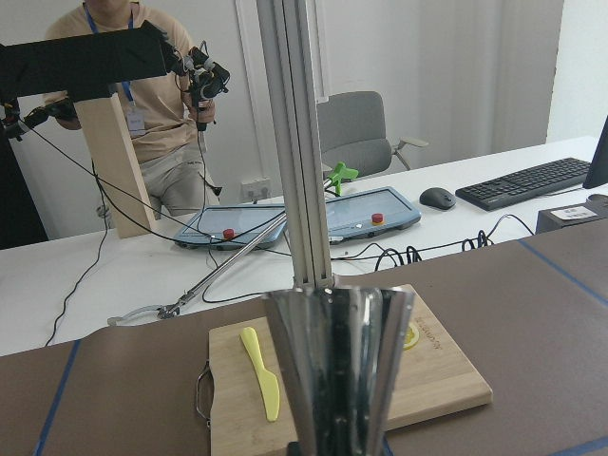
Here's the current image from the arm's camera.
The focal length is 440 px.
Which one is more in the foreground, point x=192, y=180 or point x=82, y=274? point x=82, y=274
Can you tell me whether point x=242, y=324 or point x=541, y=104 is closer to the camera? point x=242, y=324
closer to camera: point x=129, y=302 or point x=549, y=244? point x=549, y=244
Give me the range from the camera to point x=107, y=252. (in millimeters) 1232 millimetres
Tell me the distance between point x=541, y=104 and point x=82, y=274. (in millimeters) 2202 millimetres
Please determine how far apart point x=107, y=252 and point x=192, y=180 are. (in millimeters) 457 millimetres
